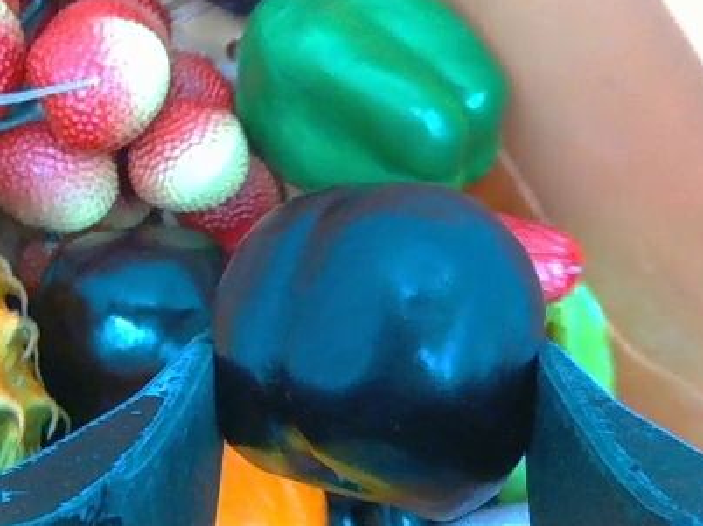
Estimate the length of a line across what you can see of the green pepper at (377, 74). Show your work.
Actual size ≈ 8.6 cm
Edge pixels: (238, 74), (504, 74)
Apparent size = 504 − 238 = 266 px
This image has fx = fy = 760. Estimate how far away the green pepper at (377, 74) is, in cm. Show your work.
Depth = focal length × actual size / apparent size = 760 × 8.6 / 266 = 24.6 cm
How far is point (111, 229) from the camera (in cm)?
22.5
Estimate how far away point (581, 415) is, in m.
0.103
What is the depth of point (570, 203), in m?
0.244
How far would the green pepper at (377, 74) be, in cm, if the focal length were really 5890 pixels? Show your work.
Depth = focal length × actual size / apparent size = 5890 × 8.6 / 266 = 190.4 cm
